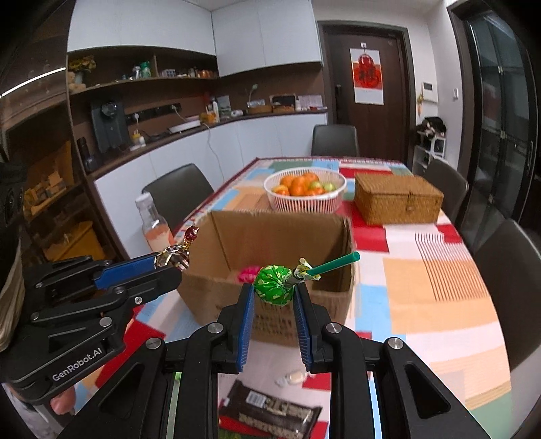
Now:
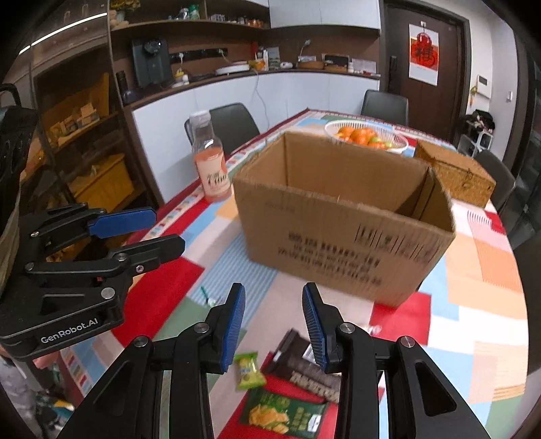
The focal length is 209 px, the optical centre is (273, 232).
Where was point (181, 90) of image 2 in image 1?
[138, 155]
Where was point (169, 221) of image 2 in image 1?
hidden
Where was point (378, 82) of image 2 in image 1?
[325, 115]
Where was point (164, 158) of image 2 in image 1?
[129, 224]
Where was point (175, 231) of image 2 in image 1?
hidden
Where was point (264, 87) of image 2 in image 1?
[216, 140]
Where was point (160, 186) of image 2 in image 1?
[128, 251]
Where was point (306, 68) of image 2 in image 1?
[255, 113]
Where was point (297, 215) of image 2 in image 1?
[214, 294]
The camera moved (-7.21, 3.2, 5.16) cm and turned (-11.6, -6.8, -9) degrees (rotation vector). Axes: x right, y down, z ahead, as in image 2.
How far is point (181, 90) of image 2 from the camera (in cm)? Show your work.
Match in image 1: (138, 155)
Lens distortion: too large to triangulate
Estimated depth ≈ 81.5 cm
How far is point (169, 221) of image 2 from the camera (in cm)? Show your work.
Match in image 1: hidden, so can't triangulate
Estimated depth ≈ 40.3 cm
